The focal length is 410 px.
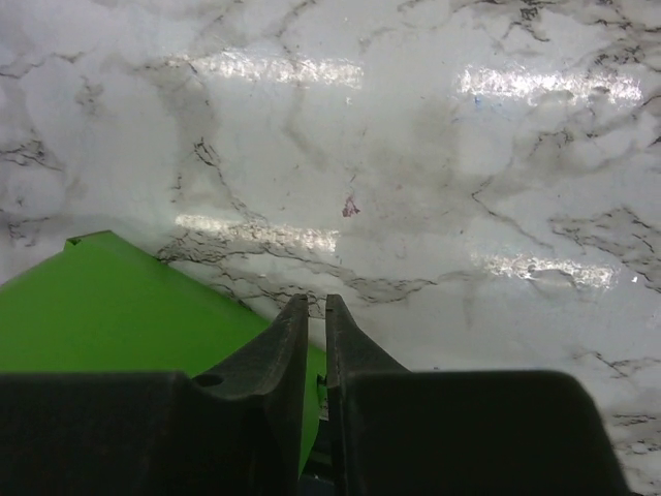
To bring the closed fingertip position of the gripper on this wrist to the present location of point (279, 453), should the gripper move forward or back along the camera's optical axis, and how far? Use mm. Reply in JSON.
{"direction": "back", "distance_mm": 73}

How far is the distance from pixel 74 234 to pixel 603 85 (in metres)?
0.242

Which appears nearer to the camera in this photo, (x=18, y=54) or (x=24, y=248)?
(x=18, y=54)

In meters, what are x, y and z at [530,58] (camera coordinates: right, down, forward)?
(0.072, -0.070, 0.146)

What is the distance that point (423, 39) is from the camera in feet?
0.495

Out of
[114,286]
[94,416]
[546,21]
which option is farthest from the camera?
[114,286]

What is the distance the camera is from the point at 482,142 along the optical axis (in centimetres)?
15.6

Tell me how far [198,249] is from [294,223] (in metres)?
0.050

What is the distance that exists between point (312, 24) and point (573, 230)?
13.0 cm

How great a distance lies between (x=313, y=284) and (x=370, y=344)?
91mm

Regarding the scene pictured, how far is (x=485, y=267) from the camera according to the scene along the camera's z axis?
168 millimetres

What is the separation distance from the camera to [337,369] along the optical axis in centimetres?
8.1

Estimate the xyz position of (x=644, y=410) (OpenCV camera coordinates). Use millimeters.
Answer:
(132, 68, 170)

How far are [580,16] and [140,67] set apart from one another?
0.174 metres

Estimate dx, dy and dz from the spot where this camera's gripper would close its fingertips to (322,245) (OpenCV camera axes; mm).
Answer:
(1, -22, 31)

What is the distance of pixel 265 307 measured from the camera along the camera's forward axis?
193 millimetres

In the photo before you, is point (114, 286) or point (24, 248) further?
point (24, 248)

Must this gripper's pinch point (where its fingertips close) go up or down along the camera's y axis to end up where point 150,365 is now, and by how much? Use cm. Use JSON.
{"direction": "down", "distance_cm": 2.2}

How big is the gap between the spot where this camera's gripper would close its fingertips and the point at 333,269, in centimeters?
3.5

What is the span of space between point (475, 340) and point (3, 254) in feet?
0.811

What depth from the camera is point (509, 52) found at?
0.146 m

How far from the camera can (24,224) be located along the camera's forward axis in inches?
8.24

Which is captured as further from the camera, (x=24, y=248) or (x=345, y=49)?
(x=24, y=248)

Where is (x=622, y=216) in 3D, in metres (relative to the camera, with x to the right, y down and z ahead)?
(0.110, -0.013, 0.153)

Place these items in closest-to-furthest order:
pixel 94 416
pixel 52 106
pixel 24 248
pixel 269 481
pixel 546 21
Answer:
pixel 94 416 < pixel 269 481 < pixel 546 21 < pixel 52 106 < pixel 24 248

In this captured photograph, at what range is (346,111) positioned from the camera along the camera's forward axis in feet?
0.535

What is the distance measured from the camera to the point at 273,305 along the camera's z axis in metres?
0.192
